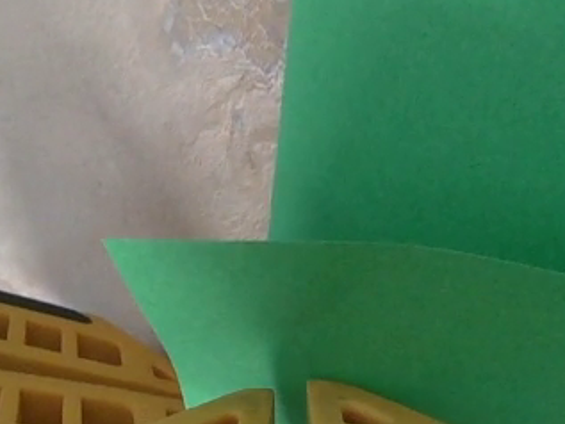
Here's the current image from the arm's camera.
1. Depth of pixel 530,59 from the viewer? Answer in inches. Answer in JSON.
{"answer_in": 3.0}
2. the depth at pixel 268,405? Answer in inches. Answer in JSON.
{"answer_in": 3.4}
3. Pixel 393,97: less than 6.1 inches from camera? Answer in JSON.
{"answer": true}
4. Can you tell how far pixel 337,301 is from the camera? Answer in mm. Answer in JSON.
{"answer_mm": 85}
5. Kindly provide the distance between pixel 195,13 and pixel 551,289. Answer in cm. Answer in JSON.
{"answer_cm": 7.3}
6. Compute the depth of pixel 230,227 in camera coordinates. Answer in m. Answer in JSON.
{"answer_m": 0.128}
